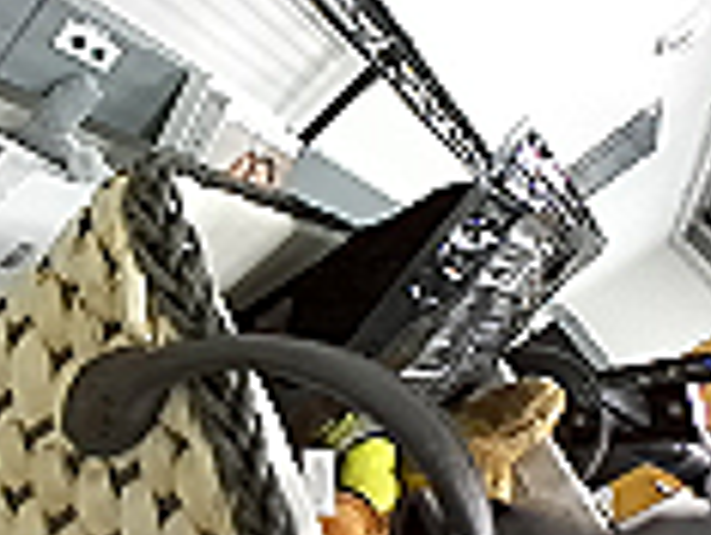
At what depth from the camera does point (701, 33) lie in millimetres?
1445

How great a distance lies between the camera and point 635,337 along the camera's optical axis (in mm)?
3852

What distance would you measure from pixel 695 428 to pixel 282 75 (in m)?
0.708

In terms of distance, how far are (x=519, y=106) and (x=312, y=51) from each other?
2.048 ft

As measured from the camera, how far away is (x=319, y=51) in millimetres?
851

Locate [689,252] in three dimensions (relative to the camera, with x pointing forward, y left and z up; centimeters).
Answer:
(384.7, -232.2, 10.4)

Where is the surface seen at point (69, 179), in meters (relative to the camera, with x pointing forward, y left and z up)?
(0.525, 0.279, 0.086)

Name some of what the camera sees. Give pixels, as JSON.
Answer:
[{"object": "black printed bag", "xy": [483, 288]}, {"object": "cream woven basket", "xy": [3, 422]}, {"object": "brown plush toy", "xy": [513, 422]}]

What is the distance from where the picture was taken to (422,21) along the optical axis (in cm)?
91.0

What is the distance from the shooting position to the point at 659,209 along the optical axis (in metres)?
2.944

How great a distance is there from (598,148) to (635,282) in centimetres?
256.5

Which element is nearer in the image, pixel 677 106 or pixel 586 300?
pixel 677 106

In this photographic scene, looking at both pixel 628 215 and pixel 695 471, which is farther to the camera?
pixel 628 215

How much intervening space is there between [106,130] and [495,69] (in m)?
0.766

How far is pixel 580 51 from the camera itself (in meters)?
1.228

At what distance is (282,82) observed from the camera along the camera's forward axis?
33.84 inches

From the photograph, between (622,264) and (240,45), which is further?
(622,264)

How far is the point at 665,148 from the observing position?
2111 millimetres
